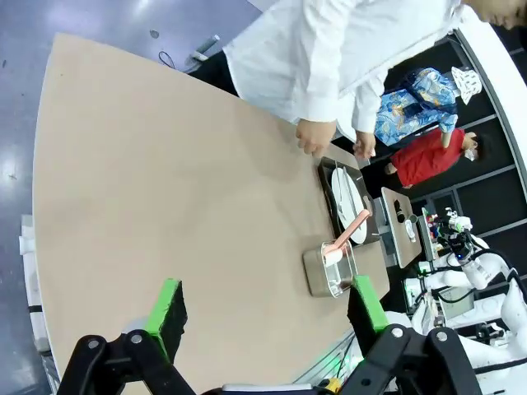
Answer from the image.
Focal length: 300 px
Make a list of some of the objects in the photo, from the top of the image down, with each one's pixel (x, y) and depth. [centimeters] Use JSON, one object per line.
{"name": "white bucket hat", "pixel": [469, 84], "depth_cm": 147.7}
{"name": "black tray", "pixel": [326, 167], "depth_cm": 90.9}
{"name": "white oval plate", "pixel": [347, 216], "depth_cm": 92.2}
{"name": "metal container", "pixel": [324, 281], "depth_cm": 60.6}

